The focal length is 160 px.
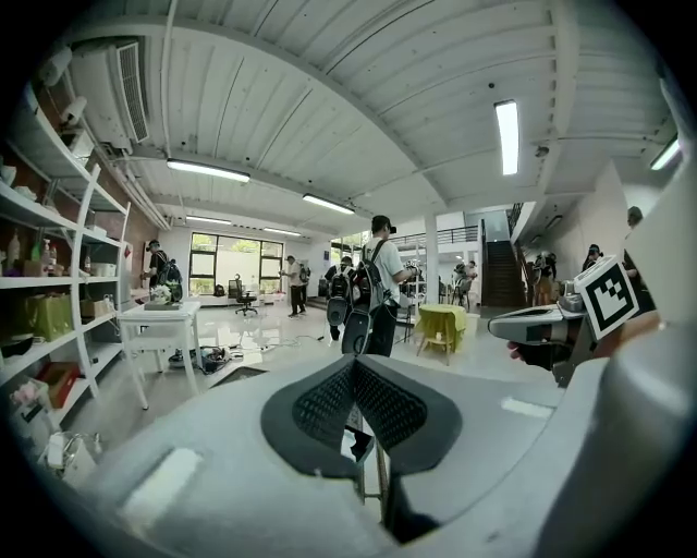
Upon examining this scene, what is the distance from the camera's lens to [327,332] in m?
3.12

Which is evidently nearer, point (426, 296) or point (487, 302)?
point (426, 296)

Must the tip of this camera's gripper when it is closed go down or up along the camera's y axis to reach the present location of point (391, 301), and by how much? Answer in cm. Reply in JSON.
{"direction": "down", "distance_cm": 15.6}

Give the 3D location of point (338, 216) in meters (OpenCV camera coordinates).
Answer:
(-0.372, -1.683, 4.429)

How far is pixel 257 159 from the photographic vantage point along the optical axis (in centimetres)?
202.8

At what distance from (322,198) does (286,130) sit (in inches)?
53.78

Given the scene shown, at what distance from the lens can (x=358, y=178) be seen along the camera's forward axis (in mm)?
2683

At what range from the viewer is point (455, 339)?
78.00 inches

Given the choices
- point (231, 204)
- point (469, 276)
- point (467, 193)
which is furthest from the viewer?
point (469, 276)

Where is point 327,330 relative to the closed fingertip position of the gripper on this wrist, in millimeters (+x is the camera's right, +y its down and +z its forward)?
(-500, 1051, 3118)

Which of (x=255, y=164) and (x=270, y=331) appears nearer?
(x=255, y=164)

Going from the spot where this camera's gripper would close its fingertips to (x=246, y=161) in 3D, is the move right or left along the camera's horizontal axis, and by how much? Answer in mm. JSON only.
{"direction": "left", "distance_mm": 1658}

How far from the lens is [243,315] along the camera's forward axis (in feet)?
12.97

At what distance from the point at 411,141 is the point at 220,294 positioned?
6392 millimetres

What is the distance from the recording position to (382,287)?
4.408ft

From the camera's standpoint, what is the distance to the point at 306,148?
6.358 feet

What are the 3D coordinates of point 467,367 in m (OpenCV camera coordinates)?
(1.437, 1.132, 1.632)

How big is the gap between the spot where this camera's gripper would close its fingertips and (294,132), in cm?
250.7

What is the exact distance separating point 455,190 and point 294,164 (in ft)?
9.97

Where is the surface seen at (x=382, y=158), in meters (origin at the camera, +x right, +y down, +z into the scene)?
(0.468, -1.767, 2.134)

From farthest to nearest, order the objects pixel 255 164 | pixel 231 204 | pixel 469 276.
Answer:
pixel 469 276, pixel 231 204, pixel 255 164

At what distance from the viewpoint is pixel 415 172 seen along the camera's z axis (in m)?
2.14

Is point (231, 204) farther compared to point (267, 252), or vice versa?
point (267, 252)

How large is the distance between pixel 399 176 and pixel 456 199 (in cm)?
156.2

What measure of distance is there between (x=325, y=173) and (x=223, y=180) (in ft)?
6.41

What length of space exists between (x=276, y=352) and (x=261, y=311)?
298.2cm

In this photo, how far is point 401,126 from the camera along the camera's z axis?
1511 mm
